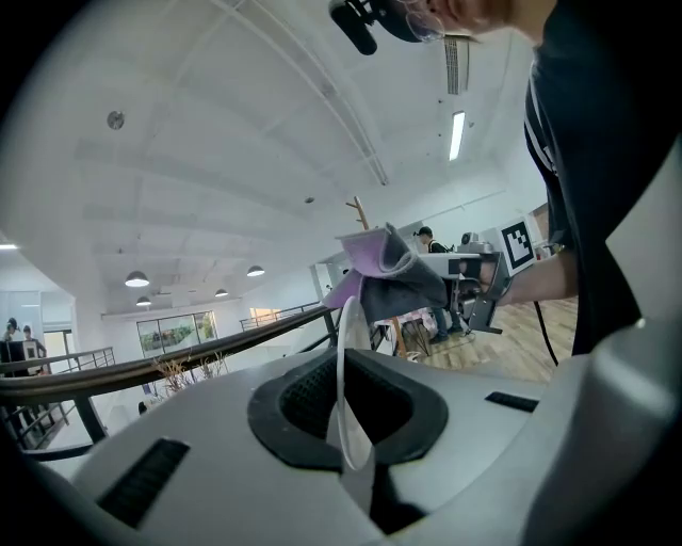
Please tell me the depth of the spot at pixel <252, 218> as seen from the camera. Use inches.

160.1 in

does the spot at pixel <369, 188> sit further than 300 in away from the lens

nope

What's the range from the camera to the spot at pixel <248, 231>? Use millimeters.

4597 mm

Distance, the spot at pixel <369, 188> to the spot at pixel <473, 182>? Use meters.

2.710 m

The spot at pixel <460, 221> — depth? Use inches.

129.6 in

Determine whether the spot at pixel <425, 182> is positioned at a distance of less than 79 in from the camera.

nope

